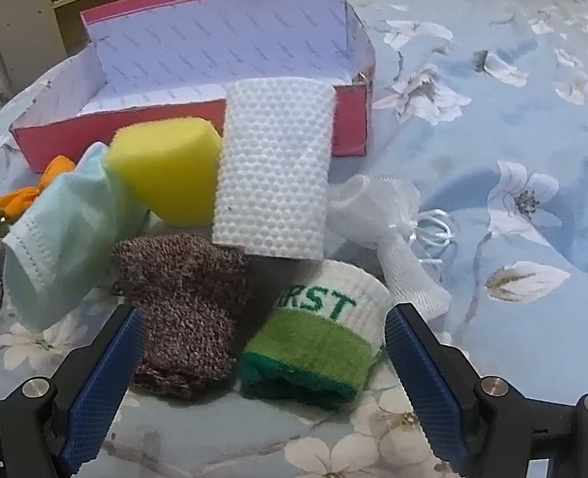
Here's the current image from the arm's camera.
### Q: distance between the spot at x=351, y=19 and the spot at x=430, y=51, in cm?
8.5

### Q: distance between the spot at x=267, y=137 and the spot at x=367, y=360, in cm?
9.8

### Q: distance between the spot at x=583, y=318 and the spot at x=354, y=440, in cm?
12.7

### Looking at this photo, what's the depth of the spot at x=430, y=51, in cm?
32.4

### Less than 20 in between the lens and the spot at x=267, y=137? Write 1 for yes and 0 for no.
1

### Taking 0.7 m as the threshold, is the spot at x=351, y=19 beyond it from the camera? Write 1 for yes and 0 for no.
0

